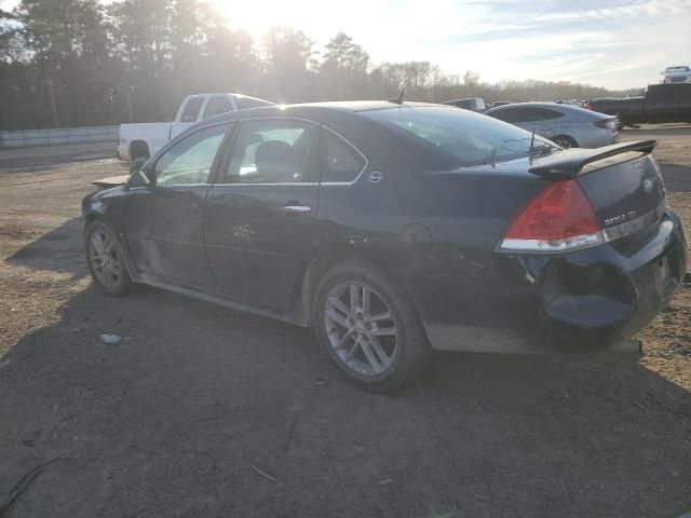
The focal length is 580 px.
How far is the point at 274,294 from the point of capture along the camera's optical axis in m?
3.74

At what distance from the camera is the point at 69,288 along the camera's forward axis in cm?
571

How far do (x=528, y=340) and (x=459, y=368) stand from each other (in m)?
0.88

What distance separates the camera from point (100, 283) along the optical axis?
17.9 ft

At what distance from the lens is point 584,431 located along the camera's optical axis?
2840mm

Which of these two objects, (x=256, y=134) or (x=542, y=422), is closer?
(x=542, y=422)

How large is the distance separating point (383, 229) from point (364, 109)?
102 centimetres

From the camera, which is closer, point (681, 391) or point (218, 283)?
point (681, 391)

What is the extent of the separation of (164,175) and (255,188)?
124 cm

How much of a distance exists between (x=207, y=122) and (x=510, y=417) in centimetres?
300

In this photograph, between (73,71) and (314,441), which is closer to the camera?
(314,441)

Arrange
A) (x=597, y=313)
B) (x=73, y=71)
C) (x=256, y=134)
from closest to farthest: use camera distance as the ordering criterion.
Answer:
(x=597, y=313) < (x=256, y=134) < (x=73, y=71)

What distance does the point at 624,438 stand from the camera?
2750 mm

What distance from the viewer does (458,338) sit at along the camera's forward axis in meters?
2.93

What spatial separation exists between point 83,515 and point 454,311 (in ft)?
6.25

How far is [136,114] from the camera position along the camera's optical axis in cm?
5838

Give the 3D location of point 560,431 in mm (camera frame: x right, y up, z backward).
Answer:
(1065, -851, -2854)

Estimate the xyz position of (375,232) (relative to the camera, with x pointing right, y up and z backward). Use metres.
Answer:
(0.16, 0.14, -3.10)

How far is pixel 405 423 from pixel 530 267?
1.05 m

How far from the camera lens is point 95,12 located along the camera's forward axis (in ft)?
175

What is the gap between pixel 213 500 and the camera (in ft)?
8.25

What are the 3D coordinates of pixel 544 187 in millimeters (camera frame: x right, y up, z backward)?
(931, 336, -2699)

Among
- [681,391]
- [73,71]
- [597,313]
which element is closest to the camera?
[597,313]
